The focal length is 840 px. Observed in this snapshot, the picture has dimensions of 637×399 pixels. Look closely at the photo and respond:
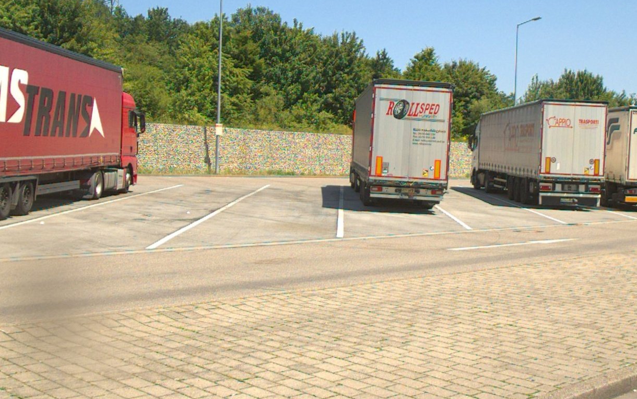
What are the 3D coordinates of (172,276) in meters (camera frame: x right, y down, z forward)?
(-1.98, 0.99, 11.60)

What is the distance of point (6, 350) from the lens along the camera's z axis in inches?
254

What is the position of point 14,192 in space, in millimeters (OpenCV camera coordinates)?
(-7032, -167, 19931)

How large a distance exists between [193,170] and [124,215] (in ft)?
85.8

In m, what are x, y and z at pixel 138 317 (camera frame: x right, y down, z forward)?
(-1.60, 0.99, 7.59)

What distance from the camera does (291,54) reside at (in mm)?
57288

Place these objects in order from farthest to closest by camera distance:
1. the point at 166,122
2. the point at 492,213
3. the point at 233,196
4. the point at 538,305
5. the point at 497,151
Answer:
the point at 166,122, the point at 497,151, the point at 233,196, the point at 492,213, the point at 538,305

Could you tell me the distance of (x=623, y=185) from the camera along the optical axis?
34107 mm

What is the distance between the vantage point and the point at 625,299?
9334mm

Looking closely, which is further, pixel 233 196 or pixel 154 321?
pixel 233 196

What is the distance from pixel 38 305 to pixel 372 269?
5187 mm

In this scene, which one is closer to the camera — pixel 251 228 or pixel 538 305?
pixel 538 305

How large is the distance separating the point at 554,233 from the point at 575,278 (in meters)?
10.2

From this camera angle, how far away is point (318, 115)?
58.5 m

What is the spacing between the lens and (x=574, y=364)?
6.21 meters

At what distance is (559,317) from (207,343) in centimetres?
355

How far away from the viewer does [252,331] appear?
723 cm

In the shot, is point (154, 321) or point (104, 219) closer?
point (154, 321)

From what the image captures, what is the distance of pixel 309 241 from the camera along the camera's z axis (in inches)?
702

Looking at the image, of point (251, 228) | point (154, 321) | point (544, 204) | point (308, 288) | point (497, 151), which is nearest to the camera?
point (154, 321)

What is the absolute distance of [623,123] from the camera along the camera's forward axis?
1302 inches

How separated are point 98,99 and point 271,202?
6.45 metres

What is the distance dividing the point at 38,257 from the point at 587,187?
76.1 feet
